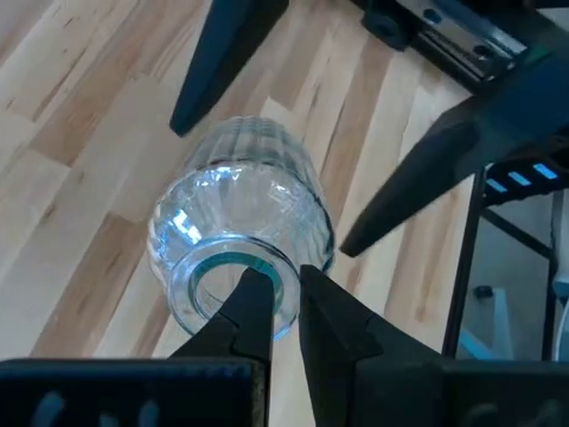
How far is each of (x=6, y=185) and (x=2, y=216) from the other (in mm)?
26

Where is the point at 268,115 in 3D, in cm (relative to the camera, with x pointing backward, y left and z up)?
(-42.5, 1.8, 10.8)

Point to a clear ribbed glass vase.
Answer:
(241, 237)

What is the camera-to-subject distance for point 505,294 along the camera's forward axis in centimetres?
175.9

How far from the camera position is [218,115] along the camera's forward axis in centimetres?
39.5

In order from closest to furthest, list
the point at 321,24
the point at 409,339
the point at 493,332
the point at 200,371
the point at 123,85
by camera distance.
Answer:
the point at 200,371, the point at 409,339, the point at 123,85, the point at 321,24, the point at 493,332

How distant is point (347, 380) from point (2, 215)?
327mm

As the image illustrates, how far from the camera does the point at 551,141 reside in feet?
0.395

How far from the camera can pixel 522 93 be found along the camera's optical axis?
0.109 metres

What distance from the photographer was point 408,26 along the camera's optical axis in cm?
14.4

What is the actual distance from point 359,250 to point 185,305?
0.056 meters

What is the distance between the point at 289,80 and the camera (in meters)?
0.449

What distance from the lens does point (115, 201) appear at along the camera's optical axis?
33.1 centimetres

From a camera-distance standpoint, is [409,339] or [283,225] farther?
[283,225]

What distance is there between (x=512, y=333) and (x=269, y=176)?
2.024 meters

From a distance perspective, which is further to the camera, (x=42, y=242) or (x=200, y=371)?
(x=42, y=242)

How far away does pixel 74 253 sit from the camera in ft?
1.007

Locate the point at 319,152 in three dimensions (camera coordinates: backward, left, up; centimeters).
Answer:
(-44.6, -3.9, 7.0)
